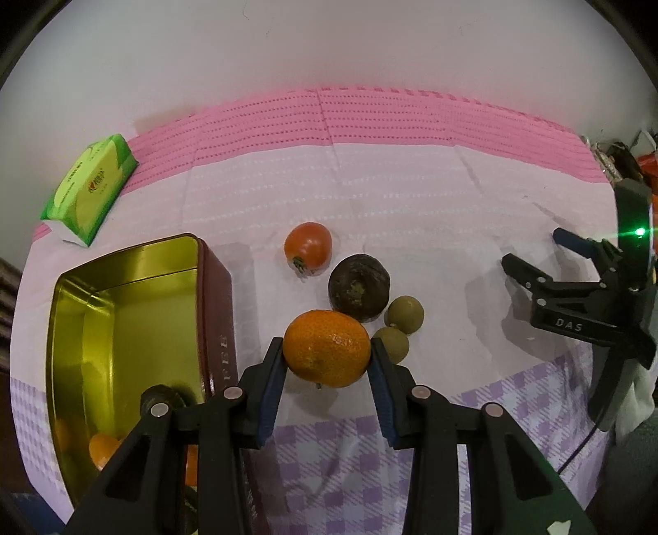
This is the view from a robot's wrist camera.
Measured from the camera, the surface at (348, 466) is 127 mm away.
In the comparison between the surface at (315, 216) and the surface at (129, 247), the closer to the camera is the surface at (129, 247).
The estimated depth of the surface at (374, 312) from the camera is 153 mm.
The estimated depth of the surface at (409, 350) from the camera is 158 mm.
Along the camera's viewing axis, the surface at (489, 151) is 244 mm out.
The surface at (495, 371) sits 149 mm from the camera.
Going straight from the surface at (315, 216) to the surface at (409, 350) covers 125 mm.
